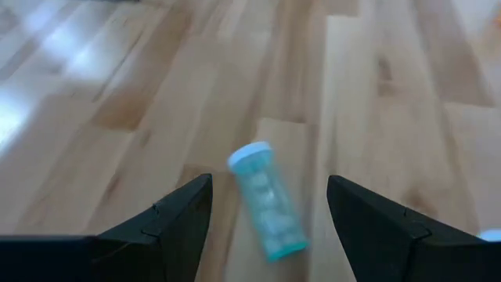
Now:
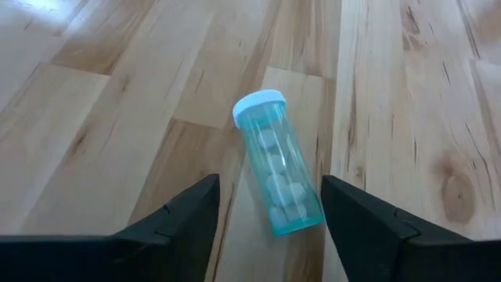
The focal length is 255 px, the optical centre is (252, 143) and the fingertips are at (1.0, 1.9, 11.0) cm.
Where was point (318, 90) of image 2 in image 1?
[304, 135]
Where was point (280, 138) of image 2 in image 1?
[270, 181]
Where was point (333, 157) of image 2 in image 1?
[318, 192]
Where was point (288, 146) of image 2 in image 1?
[277, 187]
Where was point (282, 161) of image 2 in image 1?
[273, 199]
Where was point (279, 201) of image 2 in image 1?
[271, 231]
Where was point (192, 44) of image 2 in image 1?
[200, 99]
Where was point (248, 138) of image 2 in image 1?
[243, 182]
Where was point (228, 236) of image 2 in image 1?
[229, 266]
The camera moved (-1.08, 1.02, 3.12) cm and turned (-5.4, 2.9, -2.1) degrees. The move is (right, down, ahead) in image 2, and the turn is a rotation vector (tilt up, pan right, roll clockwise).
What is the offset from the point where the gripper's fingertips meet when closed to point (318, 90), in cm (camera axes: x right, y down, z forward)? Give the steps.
In image 1: (304, 135)
Lens distortion: small
Without the rotation = (304, 135) rotated by (5.4, -2.9, 2.1) degrees = (292, 113)
Disparity in x = 292 - 318 = -26 px
Pixels from centre = 292 - 252 = 40 px
Depth = (focal length * move right - pixels from centre * move ahead) / disparity = (255 * (-1.08) - 40 * 3.12) / (-26) = (-275.4 - 124.8) / (-26) = -400.2 / (-26) = 15.4 cm
Right of the camera = (x - centre x) * depth / focal length = (318 - 252) * 15.4 / 255 = 4.0 cm
Down from the camera = (y - centre y) * depth / focal length = (90 - 143) * 15.4 / 255 = -3.2 cm
Offset = (right, down, depth) - fingertips = (4.0, -3.2, 15.4) - (1.0, 1.9, 11.0) = (3.0, -5.1, 4.4) cm
Between the fingers? no
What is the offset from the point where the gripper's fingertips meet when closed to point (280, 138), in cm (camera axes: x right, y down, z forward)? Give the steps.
In image 1: (270, 181)
Lens distortion: small
Without the rotation = (270, 181) rotated by (5.4, -2.9, 2.1) degrees = (256, 157)
Disparity in x = 256 - 280 = -24 px
Pixels from centre = 256 - 252 = 4 px
Depth = (focal length * move right - pixels from centre * move ahead) / disparity = (255 * (-1.08) - 4 * 3.12) / (-24) = (-275.4 - 12.48) / (-24) = -287.88 / (-24) = 12.0 cm
Right of the camera = (x - centre x) * depth / focal length = (280 - 252) * 12.0 / 255 = 1.3 cm
Down from the camera = (y - centre y) * depth / focal length = (138 - 143) * 12.0 / 255 = -0.2 cm
Offset = (right, down, depth) - fingertips = (1.3, -0.2, 12.0) - (1.0, 1.9, 11.0) = (0.3, -2.1, 1.0) cm
Between the fingers? no
